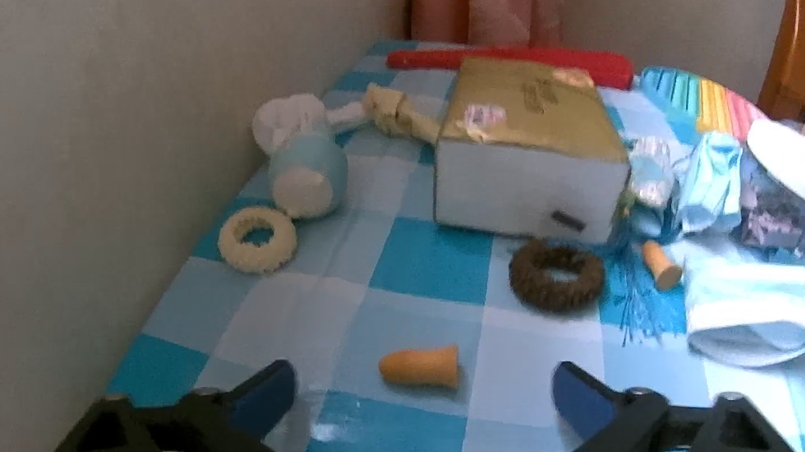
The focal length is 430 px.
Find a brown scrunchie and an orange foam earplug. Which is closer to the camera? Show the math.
Brown scrunchie: at (554, 277), depth: about 20.8 cm
Orange foam earplug: at (420, 367), depth: about 16.1 cm
Depths: 16.1 < 20.8
Answer: orange foam earplug
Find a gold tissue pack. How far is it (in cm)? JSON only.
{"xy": [527, 149], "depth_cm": 19.2}
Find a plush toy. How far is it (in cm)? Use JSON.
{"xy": [306, 172], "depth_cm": 21.3}
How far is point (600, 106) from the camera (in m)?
0.23
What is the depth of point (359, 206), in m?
0.25
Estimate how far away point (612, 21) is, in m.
0.96
